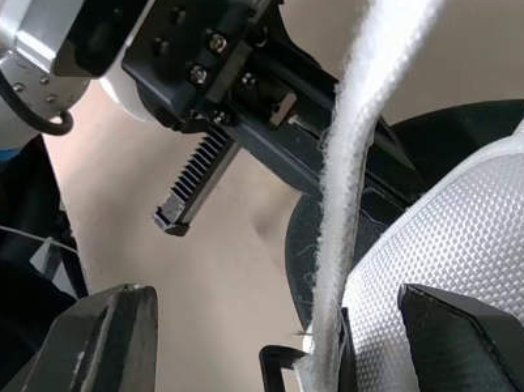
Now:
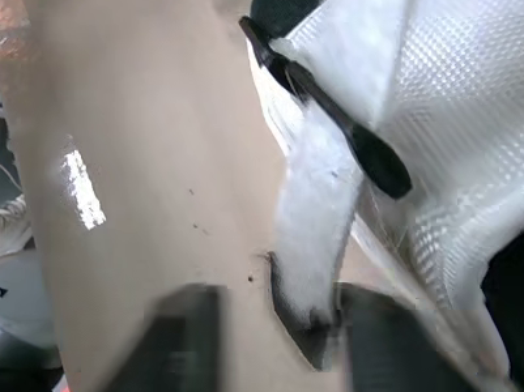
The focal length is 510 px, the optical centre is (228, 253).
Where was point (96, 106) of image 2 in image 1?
[173, 341]
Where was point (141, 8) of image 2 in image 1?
[194, 231]
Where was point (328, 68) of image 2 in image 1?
moved
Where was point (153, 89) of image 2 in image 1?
[218, 323]
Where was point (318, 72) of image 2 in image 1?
moved
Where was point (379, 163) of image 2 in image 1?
on the gripper
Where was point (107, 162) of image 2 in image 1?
out of view
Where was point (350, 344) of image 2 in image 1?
on the gripper
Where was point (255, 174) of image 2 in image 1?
out of view
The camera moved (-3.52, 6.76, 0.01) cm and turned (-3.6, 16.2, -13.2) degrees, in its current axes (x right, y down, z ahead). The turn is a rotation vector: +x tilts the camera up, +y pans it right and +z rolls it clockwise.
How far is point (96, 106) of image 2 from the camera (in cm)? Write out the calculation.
In image 1: (173, 341)
Lens distortion: small
With the camera's turn undone = (173, 341) rotated by (3.6, -16.2, 13.2) degrees = (4, 281)
Shift in y = 281 - 106 = 175 px
Pixels from centre = 281 - 253 = 28 px
Depth = (focal length * move down - pixels from centre * move ahead) / shift = (510 * 6.76 - 28 * 0.01) / 175 = (3447.6 - 0.28) / 175 = 3447.32 / 175 = 19.7 cm
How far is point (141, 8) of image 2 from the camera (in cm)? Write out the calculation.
In image 1: (194, 231)
Lens distortion: small
With the camera's turn undone = (194, 231) rotated by (3.6, -16.2, 13.2) degrees = (53, 172)
Shift in y = 172 - 8 = 164 px
Pixels from centre = 172 - 253 = -81 px
Depth = (focal length * move down - pixels from centre * move ahead) / shift = (510 * 6.76 - (-81) * 0.01) / 164 = (3447.6 - (-0.81)) / 164 = 3448.41 / 164 = 21.0 cm
